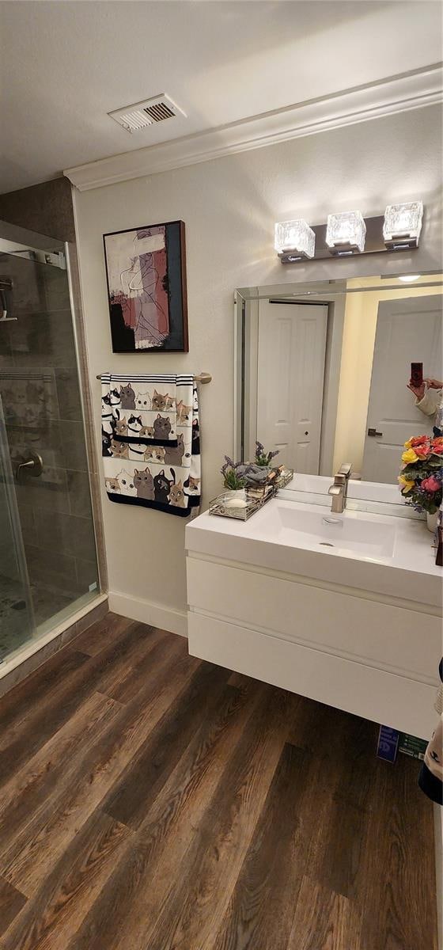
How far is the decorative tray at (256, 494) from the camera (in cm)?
162.5
